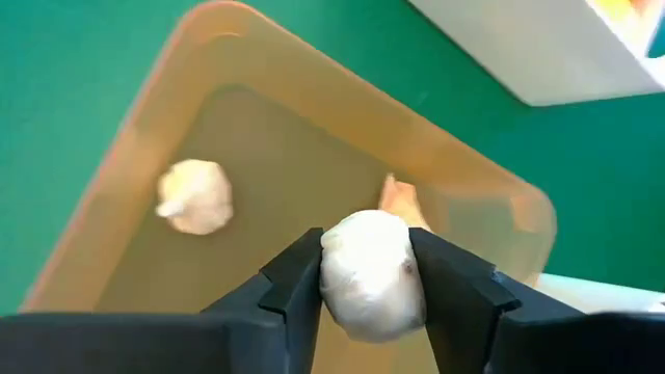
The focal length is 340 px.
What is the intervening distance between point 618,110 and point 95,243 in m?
0.376

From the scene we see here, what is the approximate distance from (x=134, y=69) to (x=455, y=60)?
0.633 feet

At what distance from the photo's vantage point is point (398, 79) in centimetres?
21.3

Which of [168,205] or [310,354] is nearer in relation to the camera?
[310,354]

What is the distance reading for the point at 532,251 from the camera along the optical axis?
0.164m

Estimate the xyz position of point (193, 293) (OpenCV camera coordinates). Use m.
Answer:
(-0.073, 0.053, 0.174)

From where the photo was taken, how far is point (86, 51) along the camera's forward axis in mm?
161

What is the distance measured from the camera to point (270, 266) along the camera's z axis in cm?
7.7

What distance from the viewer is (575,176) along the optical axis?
26.4cm

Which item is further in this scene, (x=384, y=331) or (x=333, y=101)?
(x=333, y=101)

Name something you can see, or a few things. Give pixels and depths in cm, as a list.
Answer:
- whitish garlic bulb [370, 283]: 8.4 cm

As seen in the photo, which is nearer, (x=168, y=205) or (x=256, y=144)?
(x=168, y=205)

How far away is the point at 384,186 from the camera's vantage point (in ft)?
0.672

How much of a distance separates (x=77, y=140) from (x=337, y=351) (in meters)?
0.177

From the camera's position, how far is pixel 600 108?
0.890 feet

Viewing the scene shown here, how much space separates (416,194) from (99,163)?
17.3 centimetres

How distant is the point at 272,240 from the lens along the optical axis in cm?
18.7

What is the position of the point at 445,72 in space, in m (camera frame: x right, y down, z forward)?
(0.073, -0.079, 0.224)
